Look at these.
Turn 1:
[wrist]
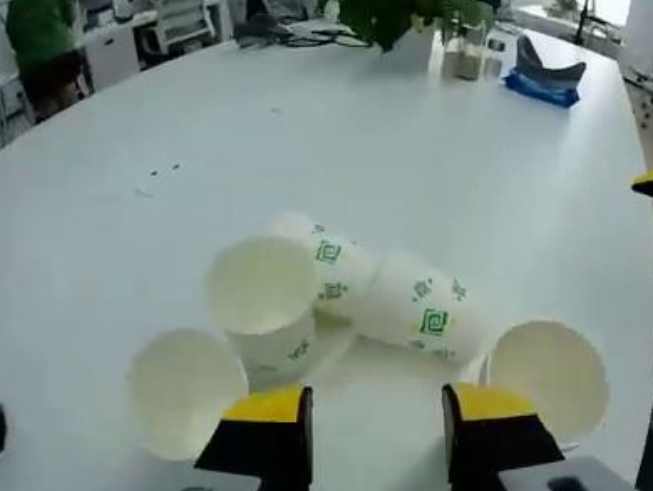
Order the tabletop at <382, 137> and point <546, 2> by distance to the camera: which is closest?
the tabletop at <382, 137>
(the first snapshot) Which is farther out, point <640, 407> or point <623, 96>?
point <623, 96>
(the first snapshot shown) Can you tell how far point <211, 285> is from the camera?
8.1 in
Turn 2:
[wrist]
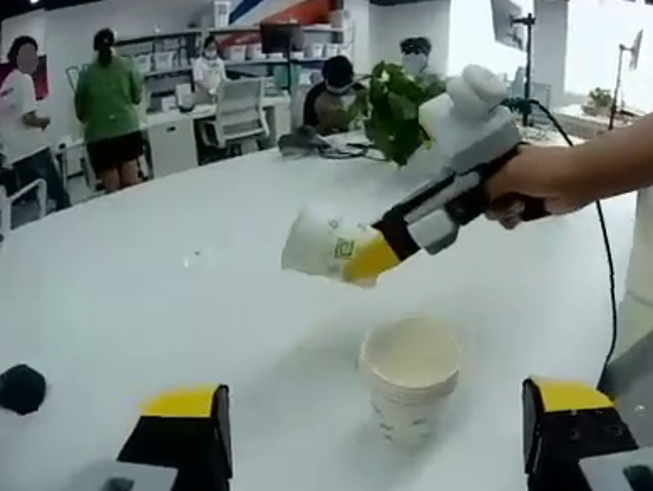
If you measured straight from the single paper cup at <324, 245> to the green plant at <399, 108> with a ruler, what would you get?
22.7 in
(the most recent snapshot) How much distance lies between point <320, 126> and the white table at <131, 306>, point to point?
68.1 in
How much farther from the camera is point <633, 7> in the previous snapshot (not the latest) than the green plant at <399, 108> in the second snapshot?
71.0 in
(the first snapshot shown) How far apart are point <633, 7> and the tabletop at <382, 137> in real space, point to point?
215.6 in
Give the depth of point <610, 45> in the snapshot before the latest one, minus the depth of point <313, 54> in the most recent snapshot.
-136.2 in
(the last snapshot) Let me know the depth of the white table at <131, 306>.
19.0 in
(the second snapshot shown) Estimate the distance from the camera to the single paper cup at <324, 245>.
12.0 in
